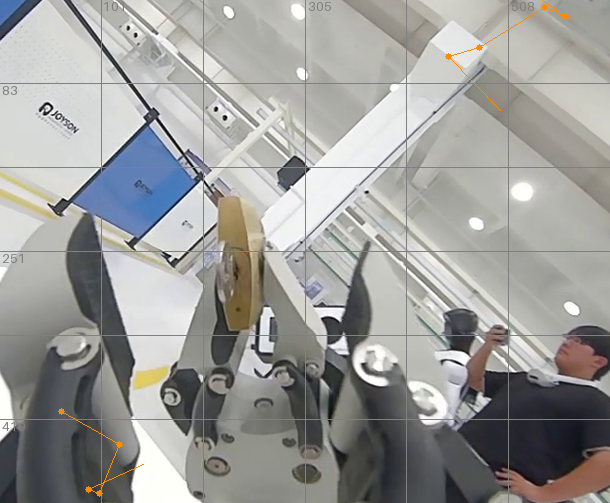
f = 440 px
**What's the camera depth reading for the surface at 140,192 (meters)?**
4.16 metres

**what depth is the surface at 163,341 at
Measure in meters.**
3.15 metres

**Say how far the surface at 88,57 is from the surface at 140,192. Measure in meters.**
1.70 metres

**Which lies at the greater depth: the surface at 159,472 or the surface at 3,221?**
The surface at 3,221

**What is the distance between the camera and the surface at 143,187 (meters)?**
4.16 metres

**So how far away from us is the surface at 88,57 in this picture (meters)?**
2.60 metres

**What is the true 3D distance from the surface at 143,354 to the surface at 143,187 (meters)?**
2.05 metres

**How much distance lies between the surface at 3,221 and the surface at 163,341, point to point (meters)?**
1.36 metres

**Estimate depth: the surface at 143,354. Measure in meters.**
2.65 metres

